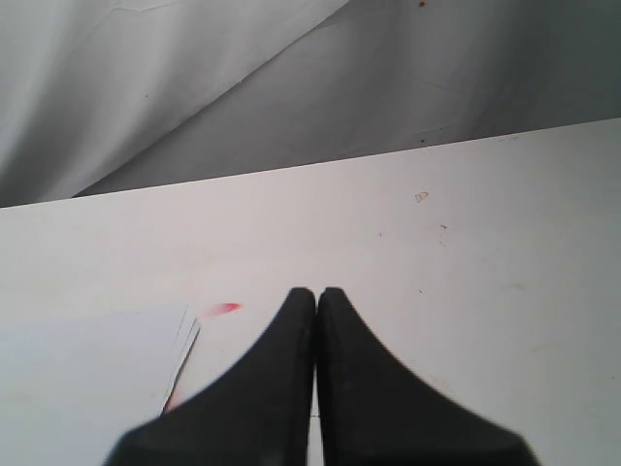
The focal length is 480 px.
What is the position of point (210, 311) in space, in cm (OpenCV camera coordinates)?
(-9.2, 8.9, 44.4)

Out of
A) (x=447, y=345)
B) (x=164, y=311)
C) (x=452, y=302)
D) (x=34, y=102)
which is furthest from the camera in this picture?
(x=34, y=102)

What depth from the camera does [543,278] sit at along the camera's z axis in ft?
1.303

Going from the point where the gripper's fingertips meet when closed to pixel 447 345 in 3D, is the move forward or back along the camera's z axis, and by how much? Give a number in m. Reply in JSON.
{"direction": "forward", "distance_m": 0.236}

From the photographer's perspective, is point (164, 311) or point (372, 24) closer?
point (164, 311)

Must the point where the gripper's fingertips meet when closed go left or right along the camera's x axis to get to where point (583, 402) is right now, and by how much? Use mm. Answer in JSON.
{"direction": "right", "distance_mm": 168}

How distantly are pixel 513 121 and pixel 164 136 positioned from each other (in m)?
0.672

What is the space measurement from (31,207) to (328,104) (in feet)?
1.727

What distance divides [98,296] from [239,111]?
51.4cm

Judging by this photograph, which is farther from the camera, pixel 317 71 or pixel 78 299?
pixel 317 71

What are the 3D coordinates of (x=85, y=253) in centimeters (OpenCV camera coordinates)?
(-27.0, 4.7, 58.1)

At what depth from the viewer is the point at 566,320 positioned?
0.356 m

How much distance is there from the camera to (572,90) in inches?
33.25

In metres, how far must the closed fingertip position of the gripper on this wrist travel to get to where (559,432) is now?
0.240

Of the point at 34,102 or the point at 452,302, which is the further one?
the point at 34,102

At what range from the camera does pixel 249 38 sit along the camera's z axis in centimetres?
84.0

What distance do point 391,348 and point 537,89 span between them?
678 mm

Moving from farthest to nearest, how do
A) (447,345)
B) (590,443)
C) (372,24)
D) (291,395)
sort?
1. (372,24)
2. (447,345)
3. (590,443)
4. (291,395)

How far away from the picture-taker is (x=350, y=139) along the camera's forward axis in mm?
939

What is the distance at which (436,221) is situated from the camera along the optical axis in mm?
494

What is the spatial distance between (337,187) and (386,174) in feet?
0.213

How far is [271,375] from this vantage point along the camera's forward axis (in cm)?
7.6

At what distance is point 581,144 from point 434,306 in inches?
12.91

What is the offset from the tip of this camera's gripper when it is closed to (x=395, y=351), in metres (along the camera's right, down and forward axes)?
(0.063, 0.069, 0.240)

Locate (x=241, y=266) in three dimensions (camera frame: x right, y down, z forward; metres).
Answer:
(-0.071, 0.054, 0.495)

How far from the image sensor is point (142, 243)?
0.578 meters

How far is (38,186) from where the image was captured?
3.371ft
